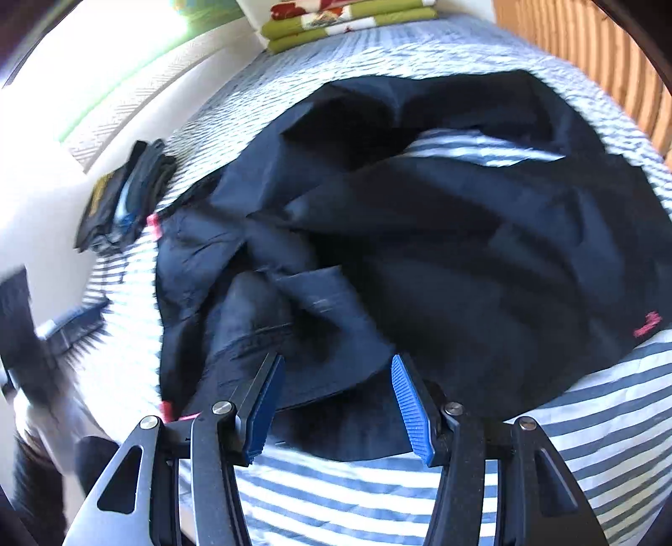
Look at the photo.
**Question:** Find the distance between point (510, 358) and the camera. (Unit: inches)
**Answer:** The camera is 5.6 inches from point (510, 358).

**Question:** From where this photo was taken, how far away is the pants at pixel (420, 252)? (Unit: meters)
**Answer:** Estimated at 0.195 meters.

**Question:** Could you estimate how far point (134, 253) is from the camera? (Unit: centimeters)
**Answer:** Somewhere near 43.6 centimeters.

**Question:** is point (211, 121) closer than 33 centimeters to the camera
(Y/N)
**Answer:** N

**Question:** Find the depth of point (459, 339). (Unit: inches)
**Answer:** Depth: 6.3 inches.

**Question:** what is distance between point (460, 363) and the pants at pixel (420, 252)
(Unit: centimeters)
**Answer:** Around 9.0 centimeters, point to point.

